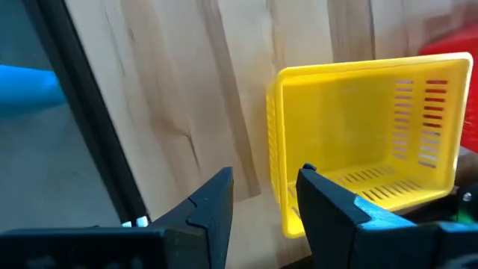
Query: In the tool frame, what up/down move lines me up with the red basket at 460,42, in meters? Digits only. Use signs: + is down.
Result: -0.06
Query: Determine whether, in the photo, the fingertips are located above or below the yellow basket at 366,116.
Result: below
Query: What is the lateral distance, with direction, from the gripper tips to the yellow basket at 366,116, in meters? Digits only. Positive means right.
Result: 0.10
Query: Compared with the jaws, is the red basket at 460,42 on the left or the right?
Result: right
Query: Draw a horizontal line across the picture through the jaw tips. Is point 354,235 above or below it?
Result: below
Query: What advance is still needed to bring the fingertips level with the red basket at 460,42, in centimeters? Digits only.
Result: 12
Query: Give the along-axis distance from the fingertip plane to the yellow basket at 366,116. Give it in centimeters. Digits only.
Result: 12
